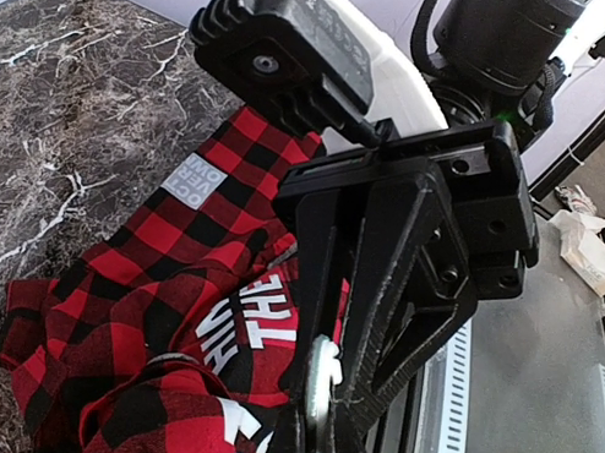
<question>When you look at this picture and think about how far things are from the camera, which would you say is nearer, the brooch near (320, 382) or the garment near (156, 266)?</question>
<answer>brooch</answer>
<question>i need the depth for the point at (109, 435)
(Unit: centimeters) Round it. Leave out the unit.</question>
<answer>17</answer>
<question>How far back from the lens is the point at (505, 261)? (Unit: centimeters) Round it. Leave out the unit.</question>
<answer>15</answer>
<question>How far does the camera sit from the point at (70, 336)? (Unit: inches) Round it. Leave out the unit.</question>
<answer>10</answer>
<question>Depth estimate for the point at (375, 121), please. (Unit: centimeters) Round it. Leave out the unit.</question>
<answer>15</answer>
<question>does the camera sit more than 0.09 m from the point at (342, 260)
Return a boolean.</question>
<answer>true</answer>
